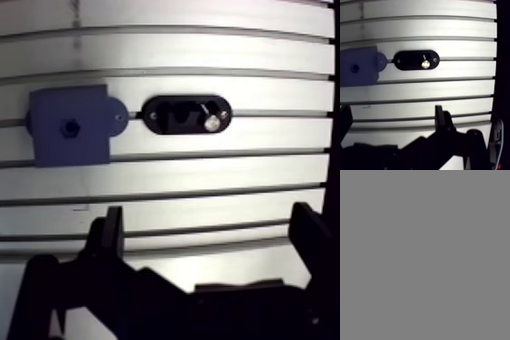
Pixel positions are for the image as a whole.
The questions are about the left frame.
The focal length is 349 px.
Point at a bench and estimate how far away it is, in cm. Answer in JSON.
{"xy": [218, 181], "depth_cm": 42.6}
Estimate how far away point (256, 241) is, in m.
0.457
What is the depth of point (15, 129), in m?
0.384
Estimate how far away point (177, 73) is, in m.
0.389
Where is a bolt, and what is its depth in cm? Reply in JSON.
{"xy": [212, 122], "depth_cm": 35.3}
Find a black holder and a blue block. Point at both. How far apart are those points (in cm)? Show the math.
Black holder: at (186, 114), depth ≈ 37.9 cm
Blue block: at (70, 127), depth ≈ 33.0 cm
Difference in the image plane ≈ 11.9 cm
Depth difference = 37.9 - 33.0 = 4.9 cm
Distance = sqrt(difference in the image plane^2 + depth difference^2) = sqrt(11.9^2 + 4.9^2) = 12.9 cm
